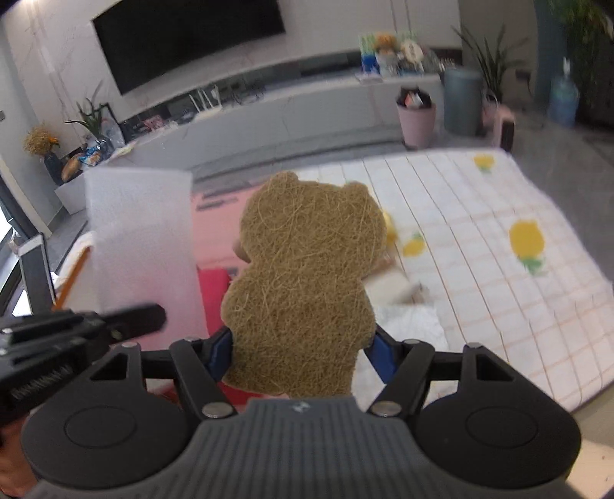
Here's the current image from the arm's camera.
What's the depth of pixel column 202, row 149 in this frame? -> Roughly 1.69 m
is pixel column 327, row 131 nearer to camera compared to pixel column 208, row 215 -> No
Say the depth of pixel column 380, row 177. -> Roughly 0.54 m
